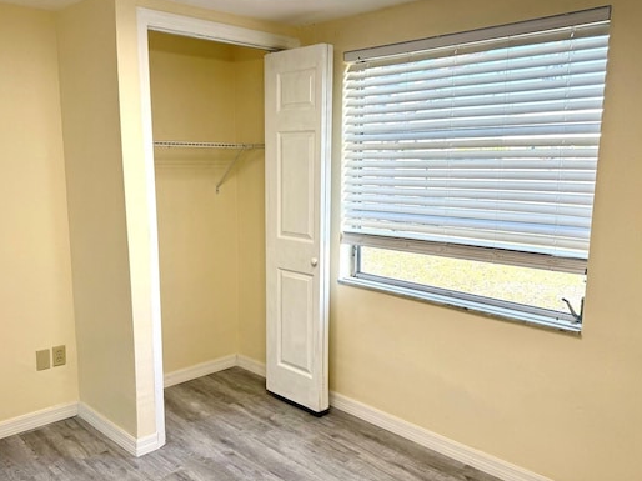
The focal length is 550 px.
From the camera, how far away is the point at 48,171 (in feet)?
9.37

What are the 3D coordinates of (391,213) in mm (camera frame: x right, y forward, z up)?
(361, 2854, 141)

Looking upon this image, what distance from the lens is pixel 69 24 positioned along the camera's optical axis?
269 centimetres

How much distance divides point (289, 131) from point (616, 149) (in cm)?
160

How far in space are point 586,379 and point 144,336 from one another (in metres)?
2.00

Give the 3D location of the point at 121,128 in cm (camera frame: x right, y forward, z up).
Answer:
(-90, 246, 51)

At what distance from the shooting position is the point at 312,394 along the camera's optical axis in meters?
3.14

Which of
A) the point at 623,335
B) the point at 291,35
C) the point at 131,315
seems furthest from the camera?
the point at 291,35

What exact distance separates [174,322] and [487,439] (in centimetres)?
201

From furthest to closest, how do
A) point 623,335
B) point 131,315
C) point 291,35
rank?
1. point 291,35
2. point 131,315
3. point 623,335

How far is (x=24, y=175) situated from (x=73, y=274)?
1.94 ft

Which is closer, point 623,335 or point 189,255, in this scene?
point 623,335

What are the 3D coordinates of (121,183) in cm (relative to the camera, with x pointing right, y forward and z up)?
(-92, 251, 27)

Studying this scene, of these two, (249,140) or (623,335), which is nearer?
(623,335)

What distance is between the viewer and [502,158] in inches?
96.2

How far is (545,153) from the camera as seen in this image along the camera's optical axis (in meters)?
2.32

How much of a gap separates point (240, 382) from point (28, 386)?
1.29 metres

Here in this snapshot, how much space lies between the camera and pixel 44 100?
9.19 feet

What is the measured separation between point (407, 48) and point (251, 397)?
2.21m

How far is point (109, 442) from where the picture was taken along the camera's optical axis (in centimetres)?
281

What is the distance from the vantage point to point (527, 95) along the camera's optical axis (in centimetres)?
235

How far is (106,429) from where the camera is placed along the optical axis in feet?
9.44

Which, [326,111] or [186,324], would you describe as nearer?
[326,111]
